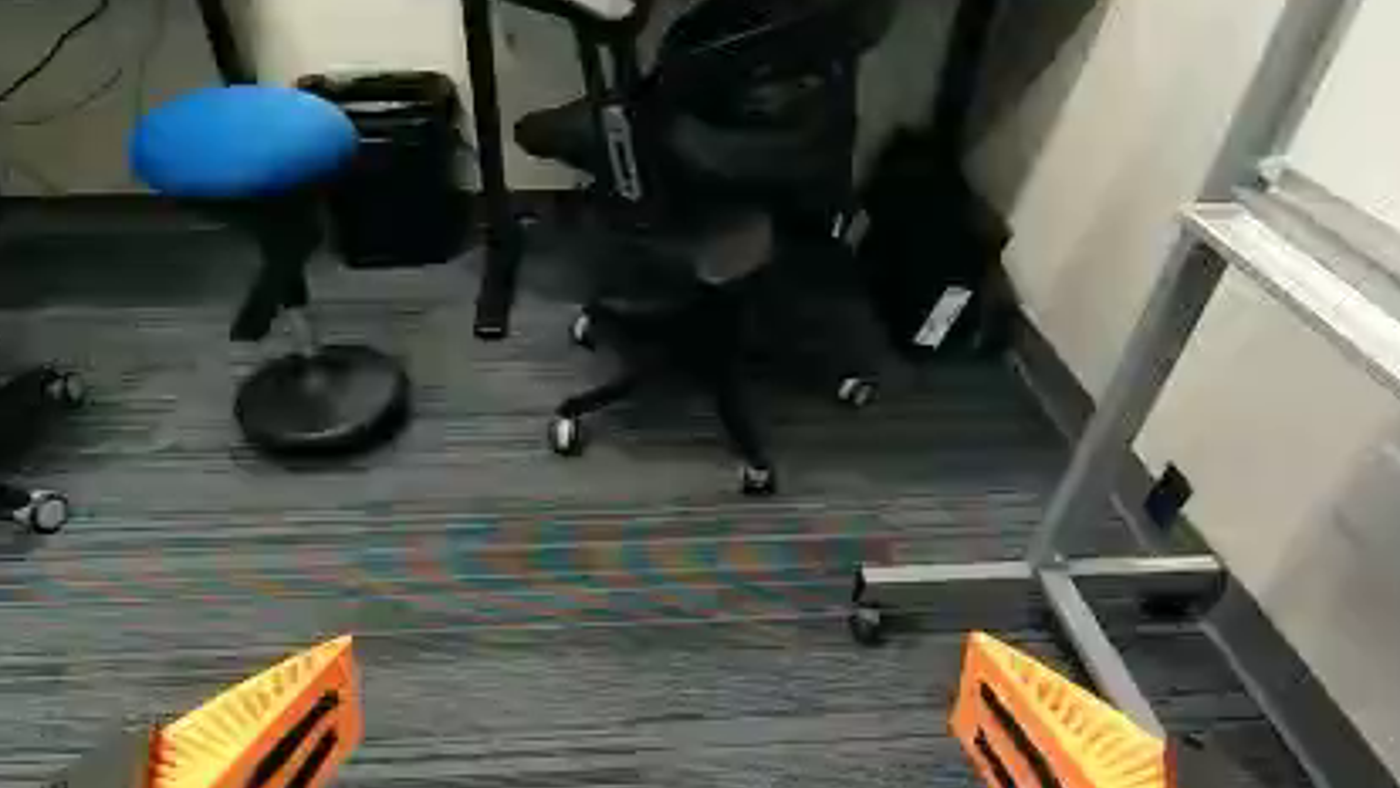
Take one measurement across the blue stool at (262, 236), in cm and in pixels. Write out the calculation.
Real span ~ 60.5 cm
Edges: (231, 88), (308, 455)
Span in the image = sqrt((308 - 231)**2 + (455 - 88)**2) = 375 px
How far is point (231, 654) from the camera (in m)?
1.19
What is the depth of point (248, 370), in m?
1.74
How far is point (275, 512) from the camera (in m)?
1.42
